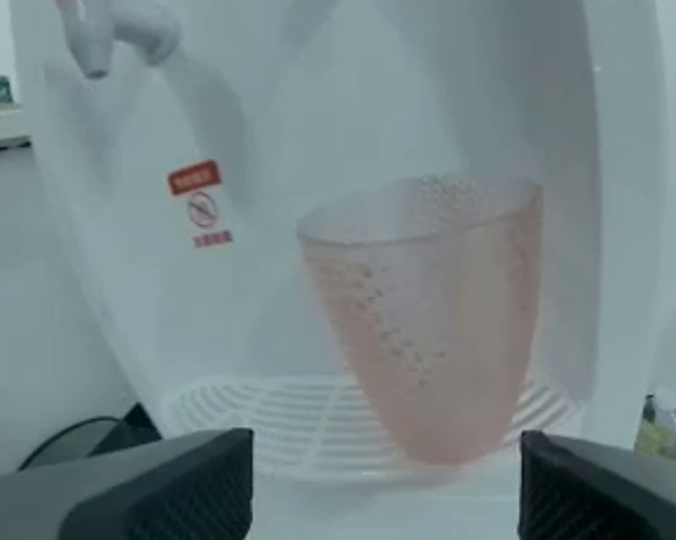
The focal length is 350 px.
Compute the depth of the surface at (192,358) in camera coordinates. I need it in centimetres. approximately 22.8 centimetres
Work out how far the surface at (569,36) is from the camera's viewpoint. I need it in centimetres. approximately 9.0 centimetres
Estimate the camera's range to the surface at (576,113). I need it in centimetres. approximately 10.0 centimetres
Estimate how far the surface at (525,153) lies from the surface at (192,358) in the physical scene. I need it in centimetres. approximately 22.5 centimetres
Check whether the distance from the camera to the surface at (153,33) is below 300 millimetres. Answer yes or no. yes
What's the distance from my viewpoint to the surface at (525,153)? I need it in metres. approximately 0.115 metres
